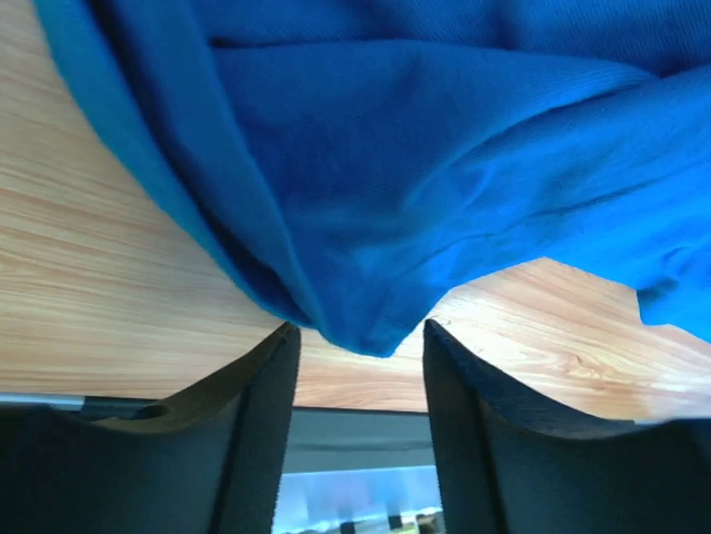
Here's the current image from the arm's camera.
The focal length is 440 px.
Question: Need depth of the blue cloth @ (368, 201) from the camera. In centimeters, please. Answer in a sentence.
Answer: The estimated depth of the blue cloth @ (368, 201) from the camera is 8.1 centimetres.

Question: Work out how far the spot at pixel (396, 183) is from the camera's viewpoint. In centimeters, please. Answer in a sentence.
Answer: The z-distance from the camera to the spot at pixel (396, 183) is 7.7 centimetres.

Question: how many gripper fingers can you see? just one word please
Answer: two

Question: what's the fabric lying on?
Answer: the fabric is lying on a light wood-grain surface.

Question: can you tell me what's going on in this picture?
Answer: a gripper with two dark fingers is at the edge of a blue cloth spread on a light wooden surface.

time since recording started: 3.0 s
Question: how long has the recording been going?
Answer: 3.0 seconds

